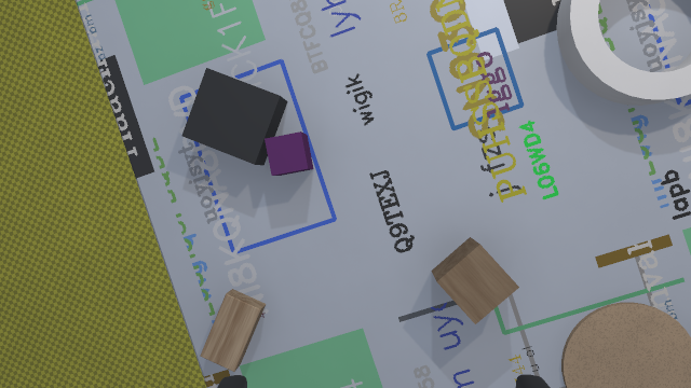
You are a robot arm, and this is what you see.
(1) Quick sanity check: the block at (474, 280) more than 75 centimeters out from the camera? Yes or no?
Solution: no
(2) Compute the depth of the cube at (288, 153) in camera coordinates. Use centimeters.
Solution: Approximately 32.1 centimeters.
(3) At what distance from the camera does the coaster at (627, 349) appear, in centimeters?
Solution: 32.8 centimeters from the camera.
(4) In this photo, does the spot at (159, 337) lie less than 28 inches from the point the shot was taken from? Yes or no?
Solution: no
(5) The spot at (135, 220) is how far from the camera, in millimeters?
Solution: Depth: 1163 millimeters.
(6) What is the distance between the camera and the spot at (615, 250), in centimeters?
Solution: That's 33.0 centimeters.
